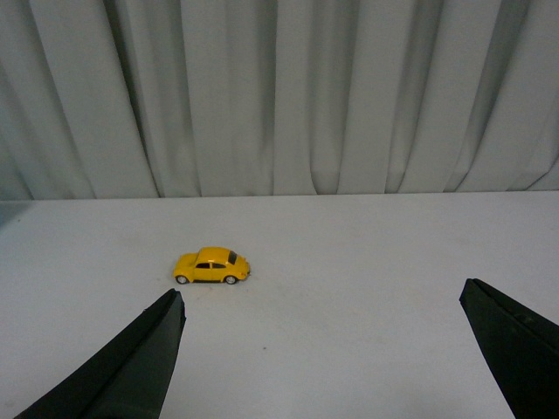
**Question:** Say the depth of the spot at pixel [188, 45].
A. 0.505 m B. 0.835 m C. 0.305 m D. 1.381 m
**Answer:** A. 0.505 m

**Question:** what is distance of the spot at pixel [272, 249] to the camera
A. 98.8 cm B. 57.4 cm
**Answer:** B. 57.4 cm

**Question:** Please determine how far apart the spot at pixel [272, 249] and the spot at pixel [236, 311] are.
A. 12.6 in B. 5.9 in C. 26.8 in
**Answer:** B. 5.9 in

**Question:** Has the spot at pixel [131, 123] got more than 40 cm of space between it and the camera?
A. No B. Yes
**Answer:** B. Yes

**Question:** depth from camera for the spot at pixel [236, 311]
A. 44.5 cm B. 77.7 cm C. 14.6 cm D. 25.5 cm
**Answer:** A. 44.5 cm

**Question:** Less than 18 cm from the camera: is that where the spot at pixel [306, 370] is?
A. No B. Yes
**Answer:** A. No

